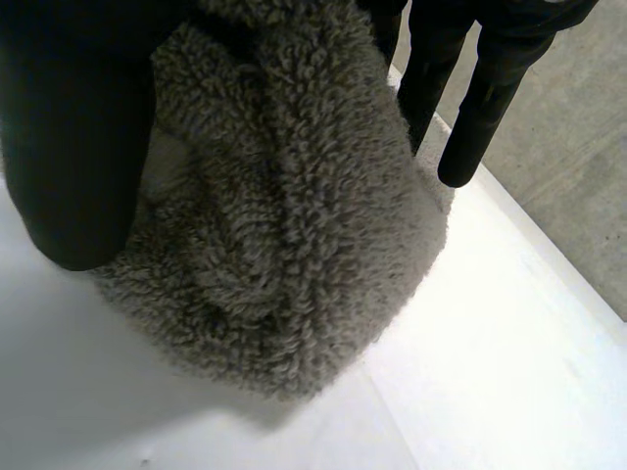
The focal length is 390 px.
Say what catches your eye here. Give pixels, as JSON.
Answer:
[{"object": "folded grey towel", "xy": [284, 254]}]

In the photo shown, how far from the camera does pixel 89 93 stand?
6.2cm

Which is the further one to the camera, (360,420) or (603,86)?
(603,86)

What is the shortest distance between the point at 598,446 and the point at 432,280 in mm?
122

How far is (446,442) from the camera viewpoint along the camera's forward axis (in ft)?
0.451

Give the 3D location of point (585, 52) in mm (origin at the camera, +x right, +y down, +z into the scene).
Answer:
(397, -259, 551)

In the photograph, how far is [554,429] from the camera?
187 mm

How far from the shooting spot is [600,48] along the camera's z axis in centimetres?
53.9

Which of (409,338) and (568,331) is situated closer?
(409,338)

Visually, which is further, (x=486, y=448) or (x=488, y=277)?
(x=488, y=277)

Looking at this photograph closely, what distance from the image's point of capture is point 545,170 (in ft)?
1.903

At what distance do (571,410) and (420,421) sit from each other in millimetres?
134

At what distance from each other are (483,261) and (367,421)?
0.197 meters

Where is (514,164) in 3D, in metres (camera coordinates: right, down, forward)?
(0.325, -0.108, 0.610)

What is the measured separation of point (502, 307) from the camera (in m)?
0.247

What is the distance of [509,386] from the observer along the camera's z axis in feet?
0.618

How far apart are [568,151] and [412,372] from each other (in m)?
0.558

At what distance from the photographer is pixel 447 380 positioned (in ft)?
0.528
